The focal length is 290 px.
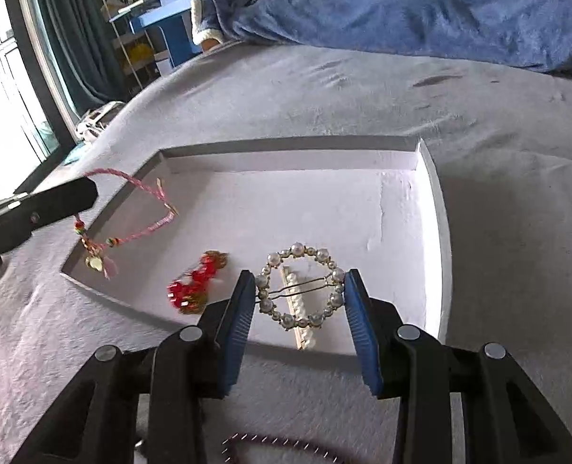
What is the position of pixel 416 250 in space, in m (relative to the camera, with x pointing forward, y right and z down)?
(0.191, 0.092, 0.015)

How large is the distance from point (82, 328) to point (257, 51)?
820 mm

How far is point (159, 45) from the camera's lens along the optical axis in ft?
5.345

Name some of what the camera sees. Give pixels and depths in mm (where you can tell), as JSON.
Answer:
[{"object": "grey bed", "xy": [537, 229], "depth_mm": 175}, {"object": "dark beaded bracelet", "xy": [286, 451]}, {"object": "tray", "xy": [291, 144], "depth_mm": 266}, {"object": "pearl bar clip", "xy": [296, 304], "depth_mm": 181}, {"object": "round pearl hair clip", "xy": [270, 262]}]

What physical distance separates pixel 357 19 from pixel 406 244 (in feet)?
2.410

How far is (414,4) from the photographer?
534 millimetres

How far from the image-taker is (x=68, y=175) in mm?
414

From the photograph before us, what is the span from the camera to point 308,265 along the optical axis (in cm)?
20.5

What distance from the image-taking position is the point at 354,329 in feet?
0.312

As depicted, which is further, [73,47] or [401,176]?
[73,47]

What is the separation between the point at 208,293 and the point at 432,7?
0.824 metres

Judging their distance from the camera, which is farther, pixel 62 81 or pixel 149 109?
pixel 62 81

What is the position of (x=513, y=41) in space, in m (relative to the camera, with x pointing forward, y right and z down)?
(0.440, 0.573, -0.466)

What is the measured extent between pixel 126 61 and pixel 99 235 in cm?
203.4

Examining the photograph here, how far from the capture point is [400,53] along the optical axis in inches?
24.12

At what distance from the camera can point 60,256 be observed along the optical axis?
0.272 metres

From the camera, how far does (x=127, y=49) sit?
1.544 m

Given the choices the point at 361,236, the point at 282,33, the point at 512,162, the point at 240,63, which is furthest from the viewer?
the point at 282,33
